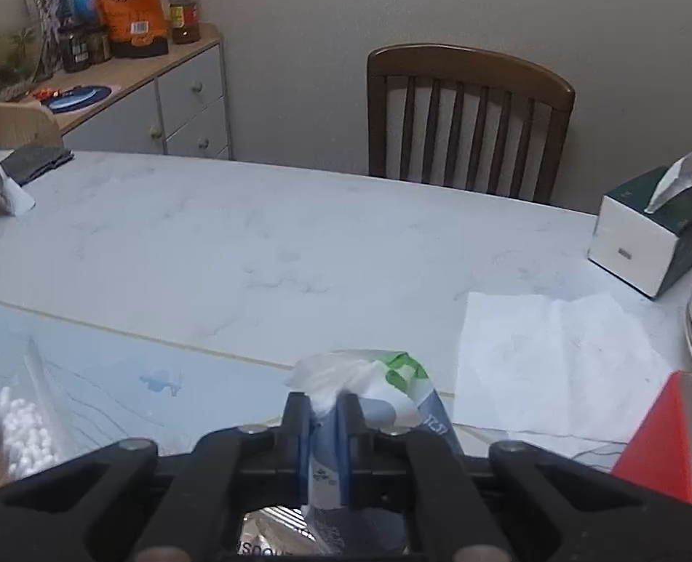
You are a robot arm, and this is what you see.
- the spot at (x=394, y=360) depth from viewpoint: 15.1 cm
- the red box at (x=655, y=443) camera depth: 23.5 cm
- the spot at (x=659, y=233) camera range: 42.1 cm
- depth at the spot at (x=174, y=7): 106.7 cm
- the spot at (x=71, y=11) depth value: 101.6 cm
